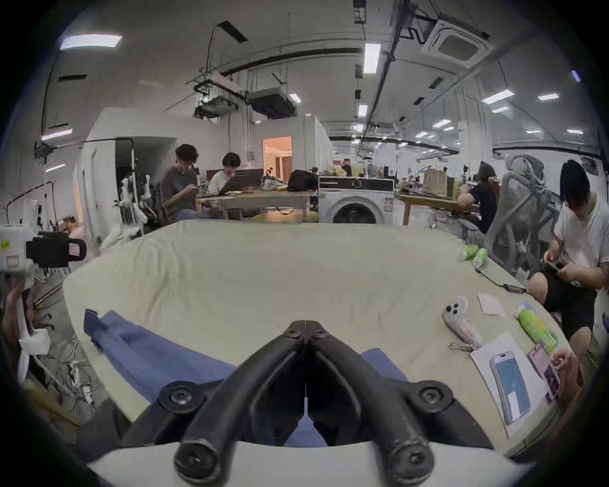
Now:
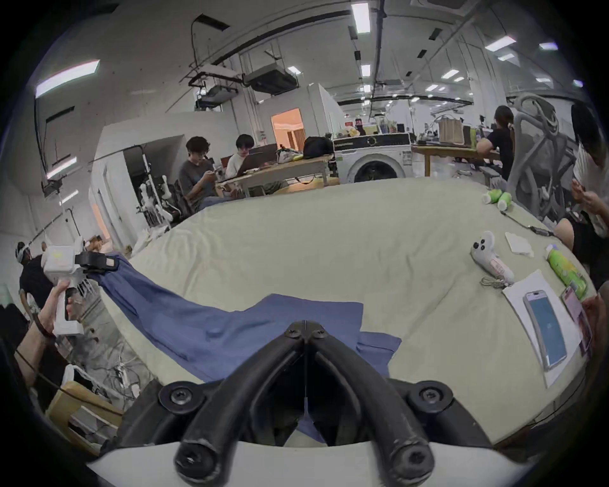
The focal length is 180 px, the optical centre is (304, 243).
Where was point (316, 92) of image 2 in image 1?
[311, 123]
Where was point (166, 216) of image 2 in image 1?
[141, 218]
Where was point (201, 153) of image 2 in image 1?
[188, 162]
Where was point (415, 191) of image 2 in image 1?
[392, 240]
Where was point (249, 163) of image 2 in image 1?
[232, 184]
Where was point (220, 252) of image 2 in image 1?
[189, 278]
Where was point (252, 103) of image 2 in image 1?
[249, 122]
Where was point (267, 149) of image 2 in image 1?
[253, 173]
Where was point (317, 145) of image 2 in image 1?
[303, 179]
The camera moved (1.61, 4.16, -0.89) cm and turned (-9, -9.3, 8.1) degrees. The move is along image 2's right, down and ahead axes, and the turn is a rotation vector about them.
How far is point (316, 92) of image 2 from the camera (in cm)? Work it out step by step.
Same point in image 1: (311, 123)
Lens distortion: too large to triangulate
Depth ≈ 461.9 cm
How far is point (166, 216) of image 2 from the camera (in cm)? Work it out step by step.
Same point in image 1: (141, 218)
Lens distortion: too large to triangulate
Depth ≈ 246.4 cm
